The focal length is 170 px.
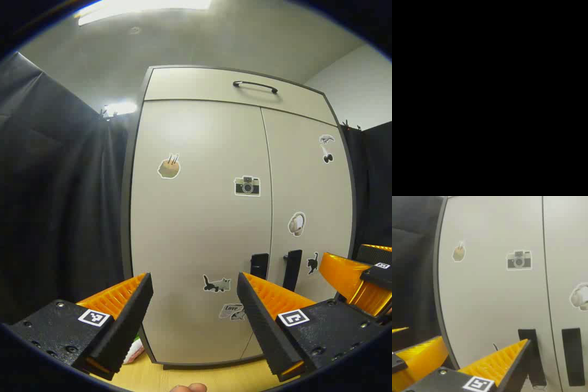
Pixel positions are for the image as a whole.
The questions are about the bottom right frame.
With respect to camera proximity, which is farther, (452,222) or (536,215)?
(452,222)

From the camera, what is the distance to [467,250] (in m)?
0.325

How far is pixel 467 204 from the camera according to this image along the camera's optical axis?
1.086 feet

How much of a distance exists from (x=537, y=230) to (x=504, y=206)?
9.4 cm

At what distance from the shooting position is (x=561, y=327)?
0.807ft

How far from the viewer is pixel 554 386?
0.872 ft

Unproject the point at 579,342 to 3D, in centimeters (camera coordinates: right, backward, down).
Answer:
(13.4, -23.4, 9.4)

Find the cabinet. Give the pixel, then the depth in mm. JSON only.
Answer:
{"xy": [556, 288], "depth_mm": 244}

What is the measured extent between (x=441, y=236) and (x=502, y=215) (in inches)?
6.24

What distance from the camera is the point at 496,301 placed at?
0.973 ft

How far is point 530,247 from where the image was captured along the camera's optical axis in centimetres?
26.0

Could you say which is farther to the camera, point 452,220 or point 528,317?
point 452,220

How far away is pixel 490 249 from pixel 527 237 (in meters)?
0.072

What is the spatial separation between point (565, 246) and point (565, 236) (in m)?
0.020

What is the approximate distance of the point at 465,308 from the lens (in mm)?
333

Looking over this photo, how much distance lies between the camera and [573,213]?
0.222m

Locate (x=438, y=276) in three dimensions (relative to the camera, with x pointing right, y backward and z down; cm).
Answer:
(-11.8, -36.7, -3.6)
